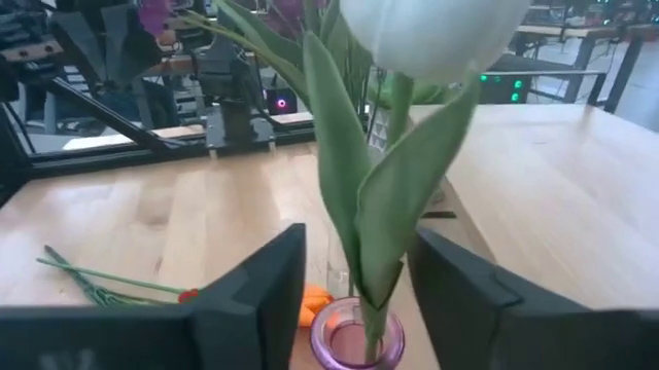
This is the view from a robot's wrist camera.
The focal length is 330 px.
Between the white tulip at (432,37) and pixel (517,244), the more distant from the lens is pixel (517,244).
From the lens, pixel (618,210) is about 182 millimeters away.
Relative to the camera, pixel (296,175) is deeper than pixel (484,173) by 312 millimeters.
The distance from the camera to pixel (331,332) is 123 millimeters.
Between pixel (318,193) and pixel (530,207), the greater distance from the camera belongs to pixel (318,193).
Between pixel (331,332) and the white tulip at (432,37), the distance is 103 millimeters.
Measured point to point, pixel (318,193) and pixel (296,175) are 69 millimeters apart.
